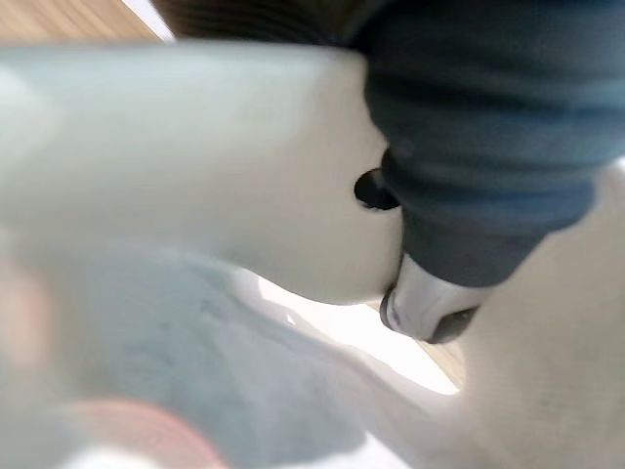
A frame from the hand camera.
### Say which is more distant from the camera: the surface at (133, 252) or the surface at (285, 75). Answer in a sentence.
Of the two, the surface at (133, 252) and the surface at (285, 75), the farther is the surface at (133, 252).

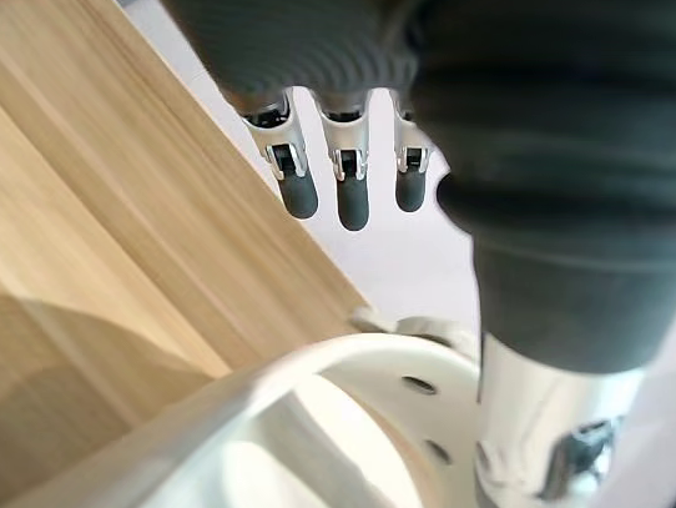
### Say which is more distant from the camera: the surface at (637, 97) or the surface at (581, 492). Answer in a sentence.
Of the two, the surface at (637, 97) and the surface at (581, 492), the farther is the surface at (581, 492).

